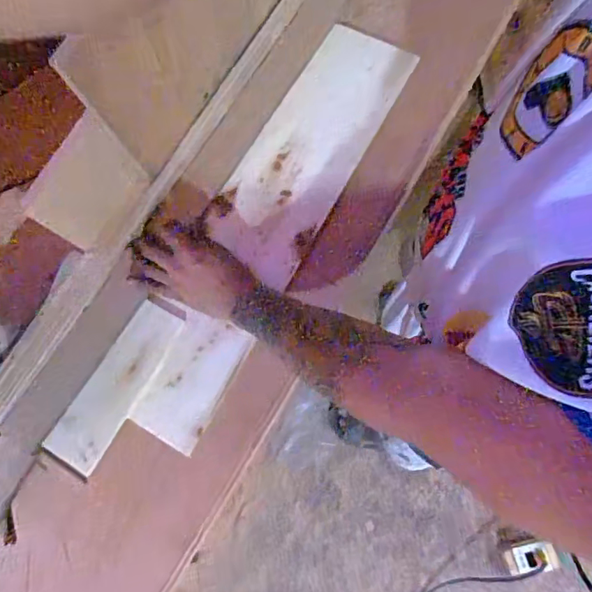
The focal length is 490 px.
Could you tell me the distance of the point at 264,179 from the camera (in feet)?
2.12

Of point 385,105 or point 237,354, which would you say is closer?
point 237,354

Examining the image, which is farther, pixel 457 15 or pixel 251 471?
pixel 457 15

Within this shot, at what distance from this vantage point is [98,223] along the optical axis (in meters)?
0.60

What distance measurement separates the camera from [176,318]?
23.54 inches

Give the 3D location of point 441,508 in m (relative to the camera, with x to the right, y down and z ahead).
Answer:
(0.157, 0.230, 0.534)

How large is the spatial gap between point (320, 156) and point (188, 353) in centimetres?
30.6

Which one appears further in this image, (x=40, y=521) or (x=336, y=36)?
(x=336, y=36)

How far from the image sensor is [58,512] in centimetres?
56.8

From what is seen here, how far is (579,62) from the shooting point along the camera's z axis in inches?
9.61

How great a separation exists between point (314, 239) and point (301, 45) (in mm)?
284

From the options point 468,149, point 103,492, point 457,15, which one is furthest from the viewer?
point 457,15

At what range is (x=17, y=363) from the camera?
0.60 m

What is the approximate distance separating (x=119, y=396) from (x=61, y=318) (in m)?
0.12

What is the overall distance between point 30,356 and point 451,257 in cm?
50.7

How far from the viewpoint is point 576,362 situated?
0.719 feet

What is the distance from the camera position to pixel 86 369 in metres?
0.60

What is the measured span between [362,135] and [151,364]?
40.4cm

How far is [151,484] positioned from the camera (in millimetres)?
562

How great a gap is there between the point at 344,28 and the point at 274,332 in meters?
0.45

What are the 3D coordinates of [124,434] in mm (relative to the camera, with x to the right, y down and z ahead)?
(-203, 164, 584)

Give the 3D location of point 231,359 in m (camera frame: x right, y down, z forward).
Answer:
(-0.077, 0.076, 0.592)

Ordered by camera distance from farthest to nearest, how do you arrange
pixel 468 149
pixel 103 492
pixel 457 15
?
pixel 457 15
pixel 103 492
pixel 468 149
